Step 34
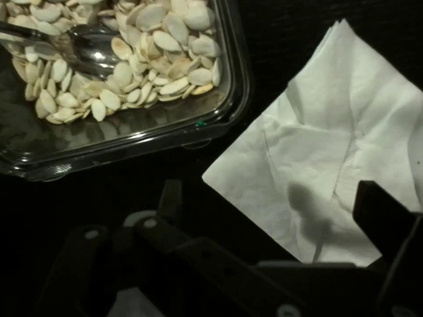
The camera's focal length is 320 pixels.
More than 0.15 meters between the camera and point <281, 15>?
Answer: yes
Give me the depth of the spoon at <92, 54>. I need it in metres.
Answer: 0.222
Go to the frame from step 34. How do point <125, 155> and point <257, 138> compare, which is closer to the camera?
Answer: point <125, 155>
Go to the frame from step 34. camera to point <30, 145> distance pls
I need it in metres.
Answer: 0.226
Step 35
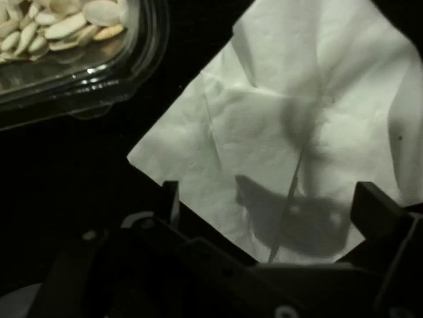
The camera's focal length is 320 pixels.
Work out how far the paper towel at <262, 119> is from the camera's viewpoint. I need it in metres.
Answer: 0.191
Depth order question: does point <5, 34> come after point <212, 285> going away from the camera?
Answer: yes
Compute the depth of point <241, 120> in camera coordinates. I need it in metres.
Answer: 0.192
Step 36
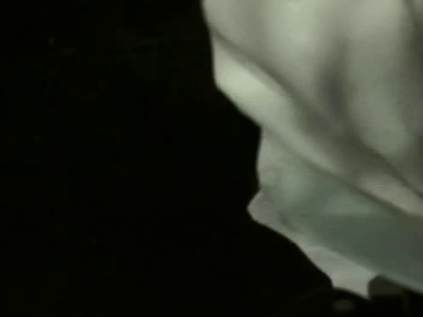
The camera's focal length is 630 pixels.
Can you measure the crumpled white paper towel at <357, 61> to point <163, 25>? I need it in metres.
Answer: 0.052
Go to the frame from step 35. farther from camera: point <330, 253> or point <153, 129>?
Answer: point <330, 253>
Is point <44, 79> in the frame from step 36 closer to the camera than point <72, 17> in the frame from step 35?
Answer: no
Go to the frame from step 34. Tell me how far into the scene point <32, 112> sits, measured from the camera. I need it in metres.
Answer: 0.242
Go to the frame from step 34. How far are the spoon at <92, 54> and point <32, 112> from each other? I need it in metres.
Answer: 0.068
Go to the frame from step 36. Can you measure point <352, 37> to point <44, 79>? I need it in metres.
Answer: 0.084
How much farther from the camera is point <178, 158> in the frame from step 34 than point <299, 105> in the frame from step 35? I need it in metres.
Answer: 0.087
